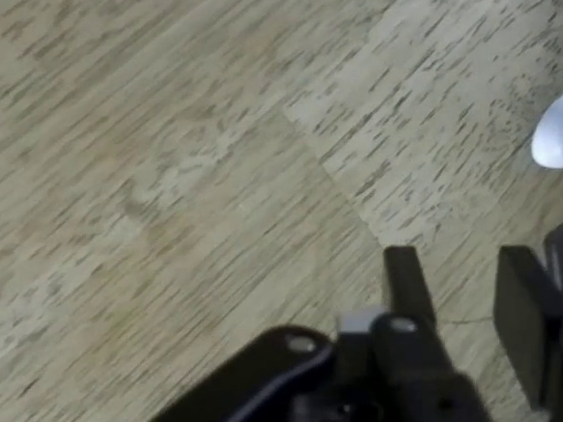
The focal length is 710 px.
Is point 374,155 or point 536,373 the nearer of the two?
point 536,373

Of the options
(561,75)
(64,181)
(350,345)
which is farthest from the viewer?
(561,75)

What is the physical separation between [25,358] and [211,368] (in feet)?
0.15

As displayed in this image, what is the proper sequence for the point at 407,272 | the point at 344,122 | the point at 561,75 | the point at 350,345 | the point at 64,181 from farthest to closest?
the point at 561,75
the point at 344,122
the point at 64,181
the point at 407,272
the point at 350,345

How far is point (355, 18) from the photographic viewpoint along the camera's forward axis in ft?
0.65

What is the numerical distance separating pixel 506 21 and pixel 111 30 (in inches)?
4.86

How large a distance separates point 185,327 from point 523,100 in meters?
0.13

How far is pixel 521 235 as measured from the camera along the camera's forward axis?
23.4 centimetres

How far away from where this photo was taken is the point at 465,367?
0.23 m

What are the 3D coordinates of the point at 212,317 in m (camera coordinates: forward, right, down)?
(0.192, -0.018, 0.028)

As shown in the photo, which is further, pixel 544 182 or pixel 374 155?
pixel 544 182

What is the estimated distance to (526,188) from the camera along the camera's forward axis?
0.763ft

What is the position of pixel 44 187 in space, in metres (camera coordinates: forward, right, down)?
(0.170, -0.055, -0.005)

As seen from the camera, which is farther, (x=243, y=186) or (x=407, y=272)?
(x=243, y=186)

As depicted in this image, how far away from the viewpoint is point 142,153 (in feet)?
0.59

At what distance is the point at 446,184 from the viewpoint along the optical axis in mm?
218

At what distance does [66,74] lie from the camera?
169 mm

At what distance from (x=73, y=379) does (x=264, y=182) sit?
6.9cm

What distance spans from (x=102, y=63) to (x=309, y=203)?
0.217 ft

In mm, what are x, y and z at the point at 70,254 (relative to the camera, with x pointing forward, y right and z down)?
(175, -50, 10)

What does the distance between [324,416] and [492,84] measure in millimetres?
141

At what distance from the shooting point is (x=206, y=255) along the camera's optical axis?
0.619 feet

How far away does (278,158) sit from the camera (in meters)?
0.19
